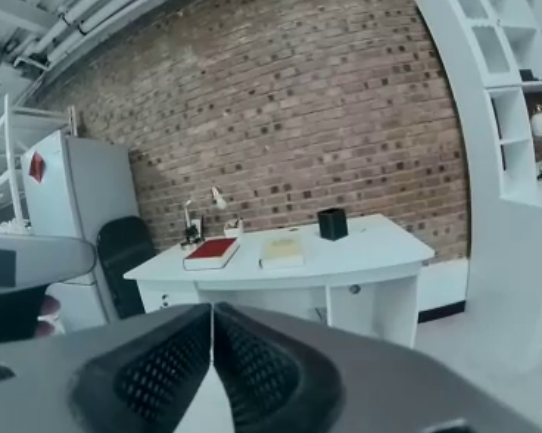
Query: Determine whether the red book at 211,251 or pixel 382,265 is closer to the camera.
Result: pixel 382,265
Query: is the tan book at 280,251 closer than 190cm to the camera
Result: yes
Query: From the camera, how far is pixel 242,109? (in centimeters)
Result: 120cm
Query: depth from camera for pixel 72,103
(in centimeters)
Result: 131cm
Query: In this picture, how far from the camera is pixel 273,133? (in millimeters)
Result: 1214mm
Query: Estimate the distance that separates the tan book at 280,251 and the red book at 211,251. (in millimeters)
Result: 296mm
